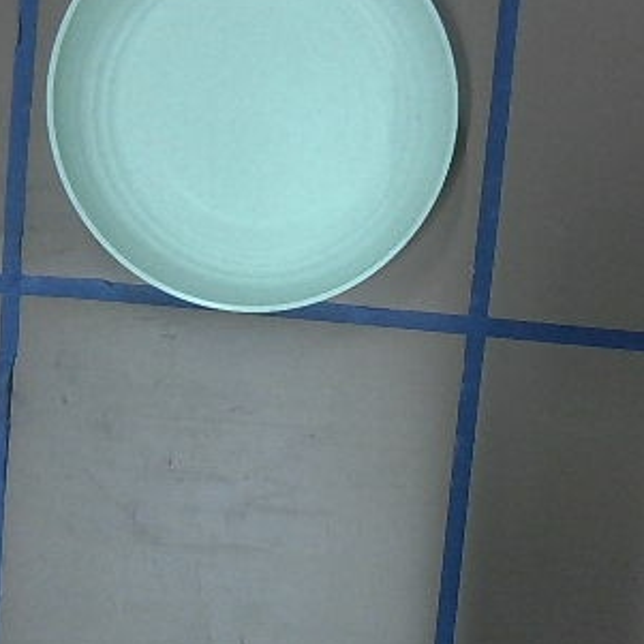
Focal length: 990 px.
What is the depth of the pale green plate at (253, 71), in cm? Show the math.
Real span: about 20.0 cm
Edge pixels: (48, 102), (456, 102)
Span in the image = 456 - 48 = 408 px
Distance = focal length * real span / span in the image = 990 * 20.0 / 408 = 48.5 cm
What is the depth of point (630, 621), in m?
0.52
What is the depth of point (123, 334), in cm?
51.5
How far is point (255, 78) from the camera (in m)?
0.50
